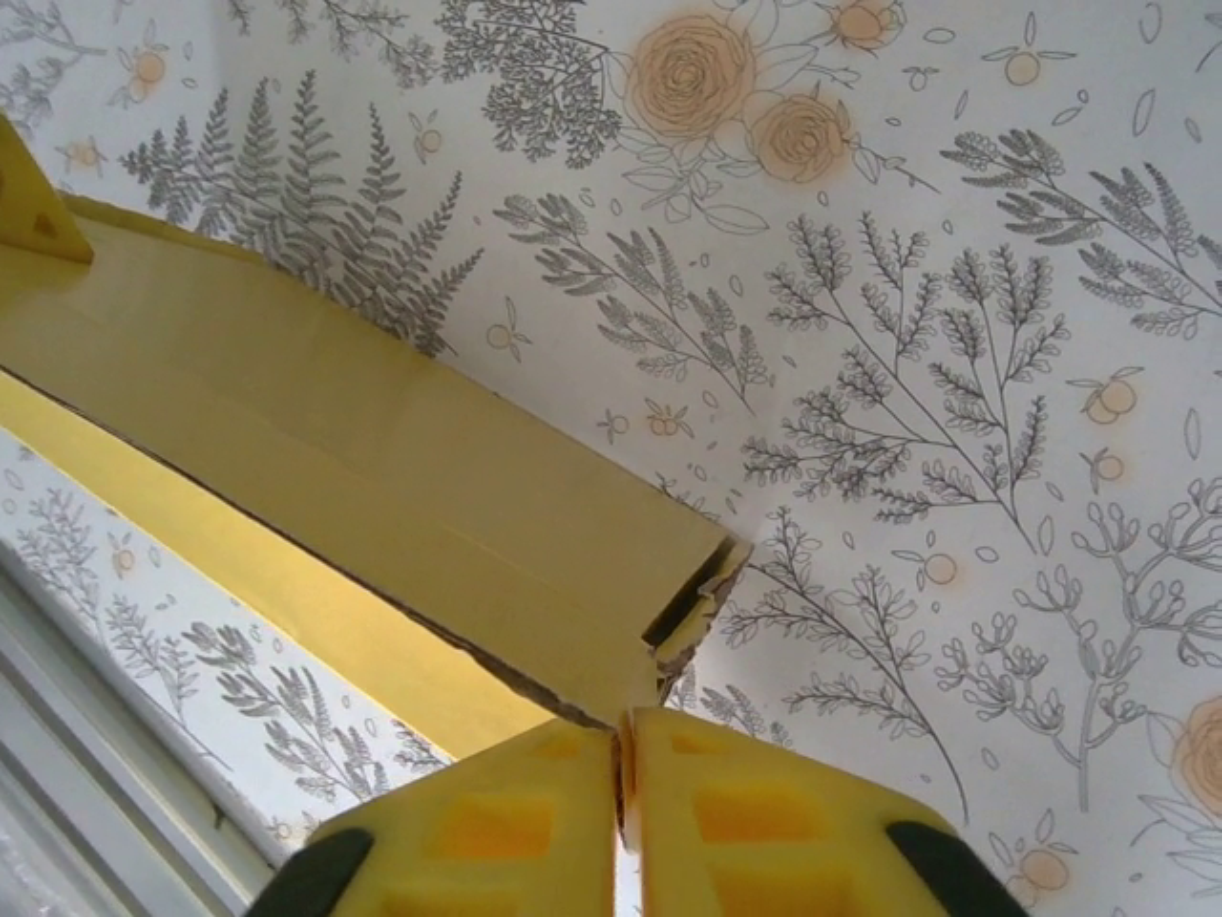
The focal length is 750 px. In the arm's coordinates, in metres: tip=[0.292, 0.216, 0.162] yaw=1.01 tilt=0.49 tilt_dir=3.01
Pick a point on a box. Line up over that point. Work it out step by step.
Box: at (485, 574)
Where the gripper would land: (723, 569)
Gap right in the picture ~ -0.026 m
Gap up in the picture ~ 0.018 m
Picture right, in the arm's axes = (cos(yaw), sin(yaw)) = (cos(1.01), sin(1.01)) = (0.532, 0.847)
Picture up, in the arm's axes = (-sin(yaw), cos(yaw)) = (-0.847, 0.532)
Move = gap right * picture right + gap up * picture up = -0.026 * (0.532, 0.847) + 0.018 * (-0.847, 0.532) = (-0.029, -0.012) m
Target = tip + move = (0.292, 0.216) + (-0.029, -0.012) = (0.263, 0.204) m
Length of the move = sqrt((-0.029)**2 + (-0.012)**2) = 0.031 m
Lined up before the move (within 0.02 m)? 0.031 >= 0.02, so no
